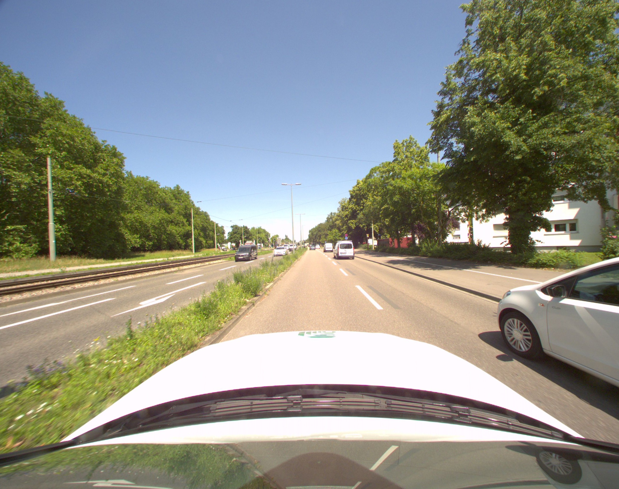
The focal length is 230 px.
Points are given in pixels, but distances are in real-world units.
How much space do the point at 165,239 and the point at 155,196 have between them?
42.2ft

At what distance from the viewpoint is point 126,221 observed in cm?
3520

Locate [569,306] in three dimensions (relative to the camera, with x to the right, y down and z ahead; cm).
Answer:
(276, 67, 250)

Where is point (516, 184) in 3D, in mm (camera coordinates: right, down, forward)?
(9817, -2781, 11199)

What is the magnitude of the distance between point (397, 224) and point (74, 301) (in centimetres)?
2560

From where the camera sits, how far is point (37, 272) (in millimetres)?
17197

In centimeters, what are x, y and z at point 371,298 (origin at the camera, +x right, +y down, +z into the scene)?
(164, 155, 654)

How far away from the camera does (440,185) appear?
13.4m

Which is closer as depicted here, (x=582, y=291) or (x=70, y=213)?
(x=582, y=291)

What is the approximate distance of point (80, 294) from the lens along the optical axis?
30.6 feet

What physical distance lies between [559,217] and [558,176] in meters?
13.8

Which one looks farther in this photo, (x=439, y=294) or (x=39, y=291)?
(x=39, y=291)

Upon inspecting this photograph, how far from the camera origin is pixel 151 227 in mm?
58639

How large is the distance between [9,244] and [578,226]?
51.9 metres

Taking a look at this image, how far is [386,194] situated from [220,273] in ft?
65.7

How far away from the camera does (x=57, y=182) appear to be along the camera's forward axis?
26306mm

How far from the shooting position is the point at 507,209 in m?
12.3

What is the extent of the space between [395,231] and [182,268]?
978 inches

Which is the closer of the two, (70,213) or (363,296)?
(363,296)

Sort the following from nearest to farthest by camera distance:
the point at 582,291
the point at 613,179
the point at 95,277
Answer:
1. the point at 582,291
2. the point at 613,179
3. the point at 95,277

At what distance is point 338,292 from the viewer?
24.2 ft

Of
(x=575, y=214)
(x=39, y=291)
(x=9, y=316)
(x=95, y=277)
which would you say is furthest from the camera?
(x=575, y=214)

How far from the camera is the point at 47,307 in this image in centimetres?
705
